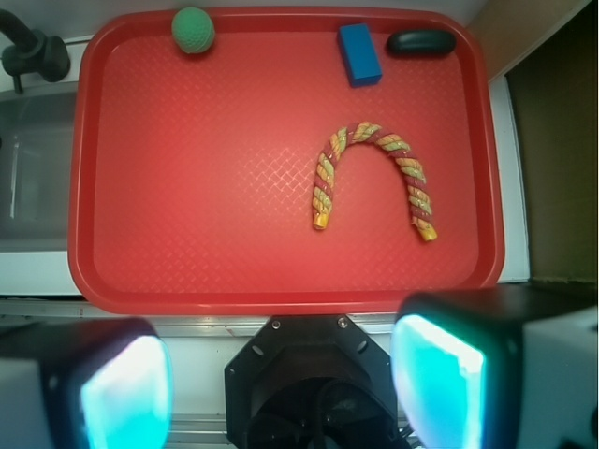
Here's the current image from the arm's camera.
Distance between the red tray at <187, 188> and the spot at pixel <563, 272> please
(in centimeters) 37
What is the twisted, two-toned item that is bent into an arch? A piece of rope
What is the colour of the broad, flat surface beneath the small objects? Red
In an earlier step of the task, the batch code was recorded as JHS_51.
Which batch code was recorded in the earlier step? JHS_51
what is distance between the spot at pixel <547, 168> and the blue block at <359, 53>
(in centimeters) 22
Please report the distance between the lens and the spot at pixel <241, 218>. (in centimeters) 30
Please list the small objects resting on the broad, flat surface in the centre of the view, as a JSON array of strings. ["ball", "rectangular block", "black rounded object", "twisted rope"]
